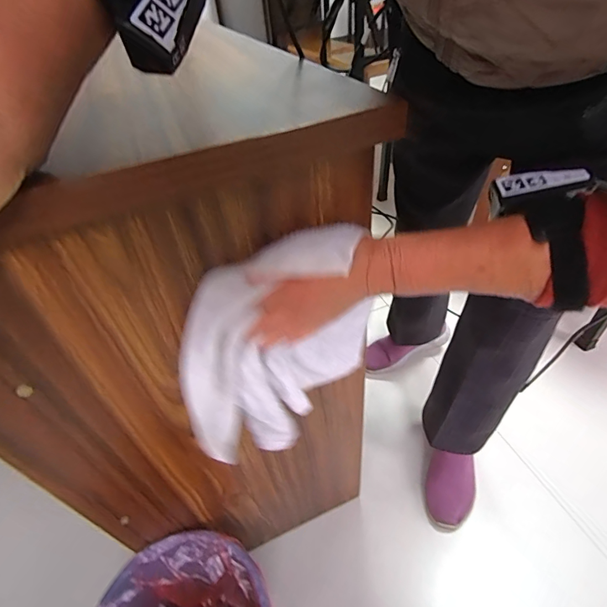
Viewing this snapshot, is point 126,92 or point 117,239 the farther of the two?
point 126,92

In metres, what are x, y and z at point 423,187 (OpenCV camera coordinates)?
(0.177, -0.172, 0.562)

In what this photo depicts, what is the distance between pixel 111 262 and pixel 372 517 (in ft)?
2.510

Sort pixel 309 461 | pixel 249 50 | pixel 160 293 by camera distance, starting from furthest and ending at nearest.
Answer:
pixel 309 461 > pixel 249 50 > pixel 160 293

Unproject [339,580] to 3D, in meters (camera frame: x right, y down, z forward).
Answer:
(0.069, 0.527, 0.722)

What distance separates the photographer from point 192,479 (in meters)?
0.495

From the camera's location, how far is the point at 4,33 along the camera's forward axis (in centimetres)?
17.7

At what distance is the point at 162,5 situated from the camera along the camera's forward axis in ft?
0.684

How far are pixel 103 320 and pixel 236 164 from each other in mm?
157

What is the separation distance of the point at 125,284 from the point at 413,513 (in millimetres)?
766

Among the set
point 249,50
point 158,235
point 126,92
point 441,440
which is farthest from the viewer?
point 441,440

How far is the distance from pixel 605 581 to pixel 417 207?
0.784 meters

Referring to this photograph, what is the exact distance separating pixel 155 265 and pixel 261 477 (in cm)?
41.4

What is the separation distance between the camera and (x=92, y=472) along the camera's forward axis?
0.401 metres

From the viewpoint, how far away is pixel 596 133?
33.0 centimetres

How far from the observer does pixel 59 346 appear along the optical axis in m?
0.290

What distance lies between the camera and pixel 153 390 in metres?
0.358

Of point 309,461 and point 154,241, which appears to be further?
point 309,461

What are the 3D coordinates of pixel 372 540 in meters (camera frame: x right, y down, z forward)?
(0.140, 0.481, 0.769)

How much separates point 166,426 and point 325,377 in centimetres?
18.3

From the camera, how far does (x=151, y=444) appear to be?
0.417 m

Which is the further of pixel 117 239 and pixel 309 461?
pixel 309 461

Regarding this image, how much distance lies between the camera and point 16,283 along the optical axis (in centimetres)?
24.8
